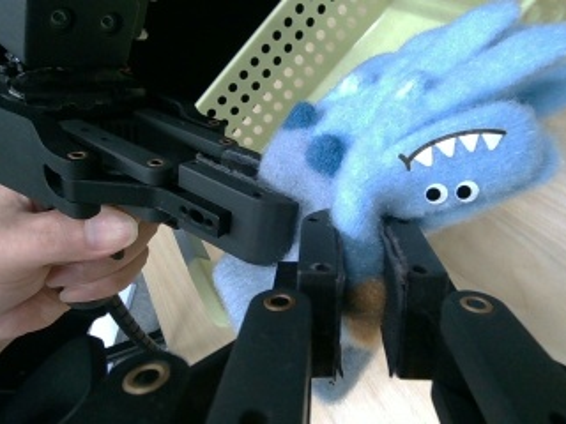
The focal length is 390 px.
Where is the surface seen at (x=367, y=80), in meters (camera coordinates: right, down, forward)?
(0.022, -0.034, 0.096)

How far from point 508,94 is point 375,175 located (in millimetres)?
33

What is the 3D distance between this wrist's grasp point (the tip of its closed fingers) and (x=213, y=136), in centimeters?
8.3

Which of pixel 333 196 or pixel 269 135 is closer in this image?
pixel 333 196

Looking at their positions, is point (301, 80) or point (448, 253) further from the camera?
point (301, 80)

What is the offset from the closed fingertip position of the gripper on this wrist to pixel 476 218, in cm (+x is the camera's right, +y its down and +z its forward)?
(10.3, -0.3, 12.0)

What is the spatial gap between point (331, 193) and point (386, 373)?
0.17 metres

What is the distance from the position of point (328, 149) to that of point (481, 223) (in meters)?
0.17

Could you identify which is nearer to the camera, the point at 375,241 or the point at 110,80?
the point at 375,241

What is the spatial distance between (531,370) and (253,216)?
72 millimetres

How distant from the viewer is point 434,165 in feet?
0.26

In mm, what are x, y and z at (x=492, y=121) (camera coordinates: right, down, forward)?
(43, -19, 74)

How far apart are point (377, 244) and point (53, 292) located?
0.619ft

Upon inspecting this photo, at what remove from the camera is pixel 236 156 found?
0.15m

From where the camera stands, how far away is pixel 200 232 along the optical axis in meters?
0.13

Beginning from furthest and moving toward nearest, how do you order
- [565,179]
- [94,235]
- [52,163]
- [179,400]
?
[565,179] → [94,235] → [52,163] → [179,400]

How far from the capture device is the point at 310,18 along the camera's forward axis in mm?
346

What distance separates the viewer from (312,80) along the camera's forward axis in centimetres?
37.7

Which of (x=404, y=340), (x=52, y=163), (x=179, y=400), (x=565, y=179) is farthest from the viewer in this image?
(x=565, y=179)

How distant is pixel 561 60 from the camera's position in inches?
2.92

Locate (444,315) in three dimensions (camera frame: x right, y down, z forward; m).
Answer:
(0.027, 0.017, 0.062)

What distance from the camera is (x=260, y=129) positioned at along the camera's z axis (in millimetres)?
384

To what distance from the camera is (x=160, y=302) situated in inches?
16.28

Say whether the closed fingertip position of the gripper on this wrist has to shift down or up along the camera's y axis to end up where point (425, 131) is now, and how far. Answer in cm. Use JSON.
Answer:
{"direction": "up", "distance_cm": 2.4}

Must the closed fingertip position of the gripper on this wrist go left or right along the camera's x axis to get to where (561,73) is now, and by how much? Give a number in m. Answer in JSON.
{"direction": "right", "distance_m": 0.041}

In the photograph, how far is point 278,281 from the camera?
83 mm

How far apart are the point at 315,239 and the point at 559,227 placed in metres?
0.18
